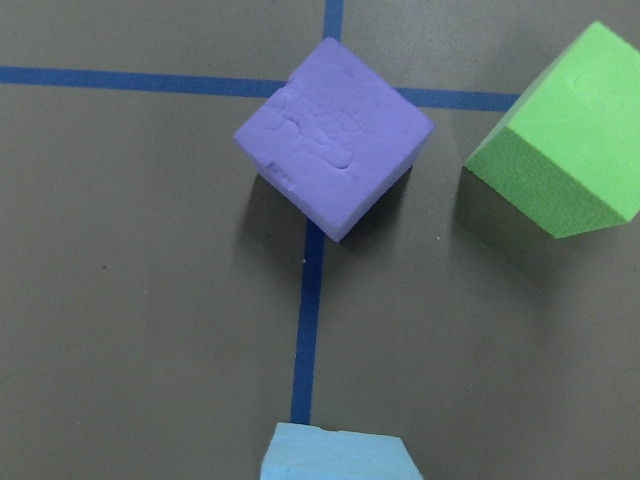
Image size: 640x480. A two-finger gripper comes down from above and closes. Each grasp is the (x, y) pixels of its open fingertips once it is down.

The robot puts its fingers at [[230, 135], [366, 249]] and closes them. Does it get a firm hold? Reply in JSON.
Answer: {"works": true}

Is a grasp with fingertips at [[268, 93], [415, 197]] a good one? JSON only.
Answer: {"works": true}

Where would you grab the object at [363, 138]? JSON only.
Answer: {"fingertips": [[277, 85], [391, 219]]}

